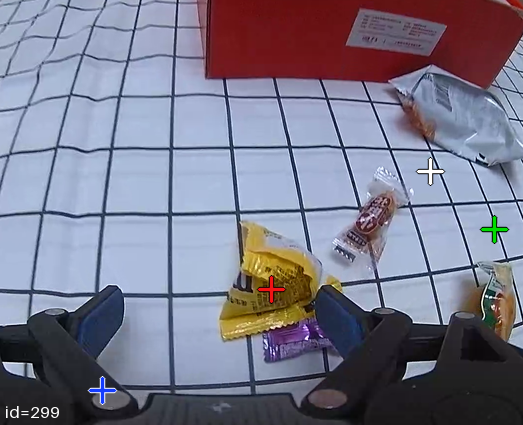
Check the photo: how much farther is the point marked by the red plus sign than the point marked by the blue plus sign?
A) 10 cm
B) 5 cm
A) 10 cm
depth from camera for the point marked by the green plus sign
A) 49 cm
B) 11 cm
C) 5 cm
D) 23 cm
D) 23 cm
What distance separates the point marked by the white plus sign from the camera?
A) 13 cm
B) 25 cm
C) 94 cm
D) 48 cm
B) 25 cm
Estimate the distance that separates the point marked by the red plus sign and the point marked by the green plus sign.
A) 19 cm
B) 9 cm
A) 19 cm
